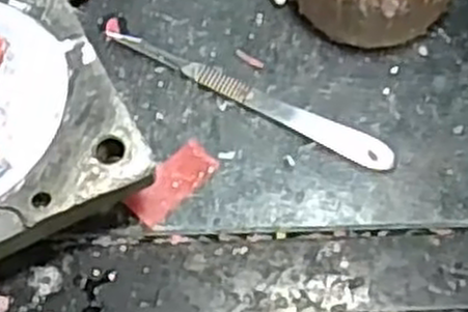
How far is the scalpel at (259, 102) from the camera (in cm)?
36.5
